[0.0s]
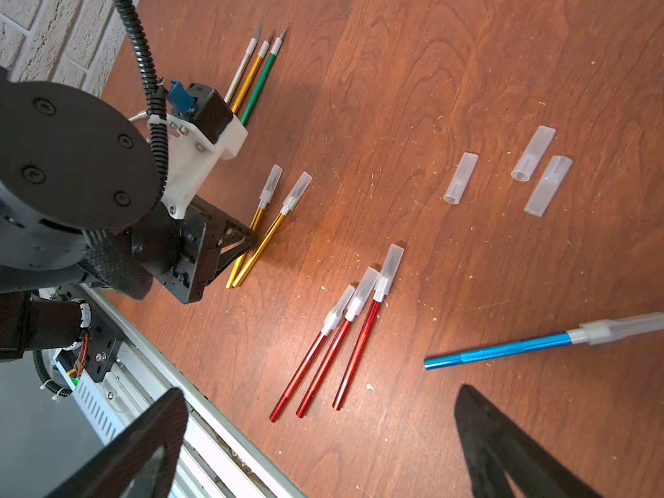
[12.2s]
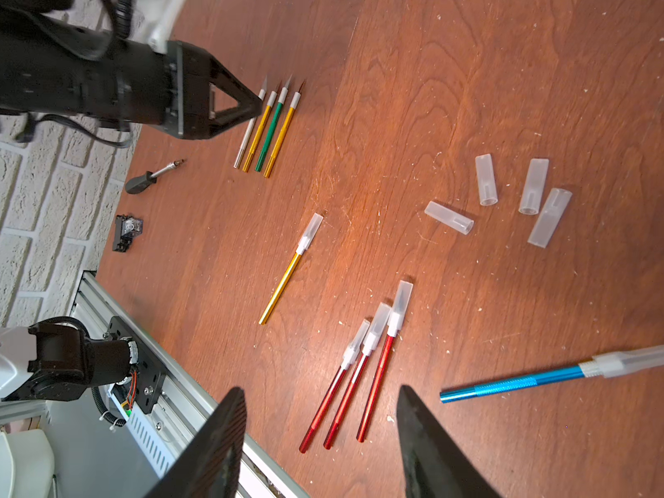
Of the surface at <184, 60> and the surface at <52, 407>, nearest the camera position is the surface at <184, 60>.
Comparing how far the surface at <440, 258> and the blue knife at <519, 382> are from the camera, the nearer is the blue knife at <519, 382>.
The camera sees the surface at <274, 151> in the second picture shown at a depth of 36.4 centimetres.
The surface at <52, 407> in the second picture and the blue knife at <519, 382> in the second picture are 86.7 centimetres apart.
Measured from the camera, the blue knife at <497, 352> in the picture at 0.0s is 20.2 centimetres away.
